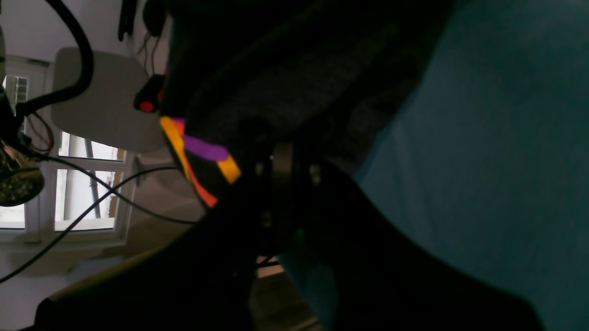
Q: What's the straight distance from the surface at <108, 59> over to the surface at <116, 74>, in inches? Round it.
A: 2 inches
Q: Find the distance between the surface at <116, 74> and the camera.
A. 41 inches
B. 80 inches
A: A
Q: Tell me how far into the scene the surface at <108, 59> sits, measured from the camera.
A. 27 inches
B. 40 inches
A: B
